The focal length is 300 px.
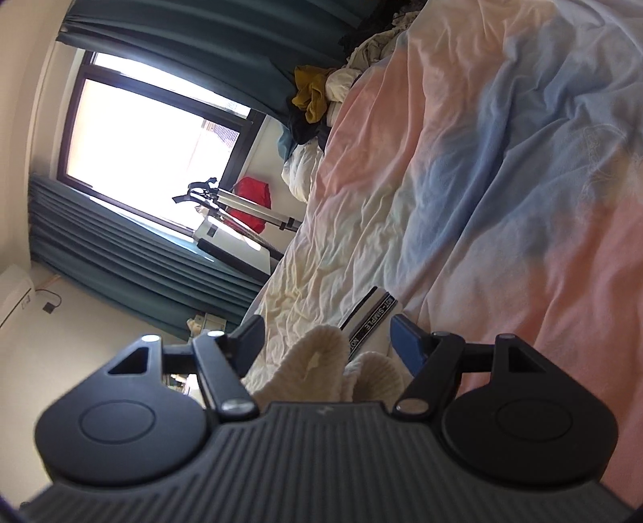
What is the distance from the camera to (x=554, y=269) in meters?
0.16

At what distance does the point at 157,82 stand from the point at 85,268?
1501 millimetres

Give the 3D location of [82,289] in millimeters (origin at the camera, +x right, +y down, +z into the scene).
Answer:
(-2016, 321, 1857)

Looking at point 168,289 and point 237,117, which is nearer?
point 237,117

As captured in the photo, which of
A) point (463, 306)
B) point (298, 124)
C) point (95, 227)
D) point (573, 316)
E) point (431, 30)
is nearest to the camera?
point (573, 316)

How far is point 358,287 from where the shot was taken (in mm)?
430

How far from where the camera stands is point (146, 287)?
1942mm

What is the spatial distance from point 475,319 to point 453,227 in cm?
10.1

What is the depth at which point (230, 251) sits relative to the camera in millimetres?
1151

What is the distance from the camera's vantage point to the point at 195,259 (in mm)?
1852

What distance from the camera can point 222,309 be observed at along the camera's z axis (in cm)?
207.6

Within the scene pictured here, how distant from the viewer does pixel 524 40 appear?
23.5cm

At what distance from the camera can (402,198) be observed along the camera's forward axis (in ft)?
1.31

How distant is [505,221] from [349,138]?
39.5cm

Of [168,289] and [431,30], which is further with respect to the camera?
[168,289]

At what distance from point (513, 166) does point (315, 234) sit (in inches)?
17.09

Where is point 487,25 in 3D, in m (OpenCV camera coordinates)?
(0.231, -0.322, 0.290)

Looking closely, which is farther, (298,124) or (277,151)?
(277,151)

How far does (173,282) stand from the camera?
1.95m

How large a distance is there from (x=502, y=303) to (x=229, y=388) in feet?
0.67

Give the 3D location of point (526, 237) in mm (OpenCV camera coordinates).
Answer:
(155, -9, 195)

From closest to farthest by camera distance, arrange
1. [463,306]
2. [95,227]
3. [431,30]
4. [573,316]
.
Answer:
[573,316]
[463,306]
[431,30]
[95,227]

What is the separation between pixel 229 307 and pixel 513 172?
6.883ft
